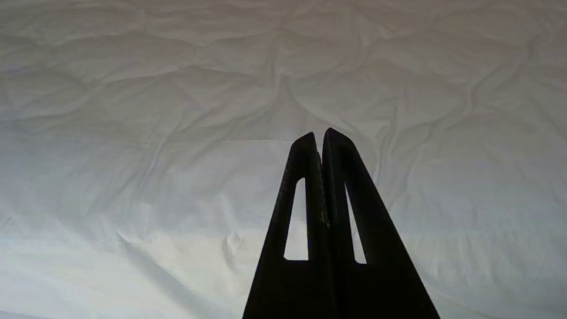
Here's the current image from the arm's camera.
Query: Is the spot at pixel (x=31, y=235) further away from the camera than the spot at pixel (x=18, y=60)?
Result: No
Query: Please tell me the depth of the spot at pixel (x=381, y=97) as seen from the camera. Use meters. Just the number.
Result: 0.582
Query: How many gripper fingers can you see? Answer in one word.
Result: Two
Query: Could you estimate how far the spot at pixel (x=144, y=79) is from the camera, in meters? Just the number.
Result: 0.643
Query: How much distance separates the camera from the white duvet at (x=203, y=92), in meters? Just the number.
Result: 0.605
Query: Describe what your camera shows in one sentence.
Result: Two dark, tapering gripper fingers with cut-out slots are held together in front of a wrinkled white fabric surface that is brighter toward the bottom and dimmer toward the top.
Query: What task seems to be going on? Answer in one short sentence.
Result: You may be about to handle or smooth the wrinkled white fabric, but no clear task is visible yet.
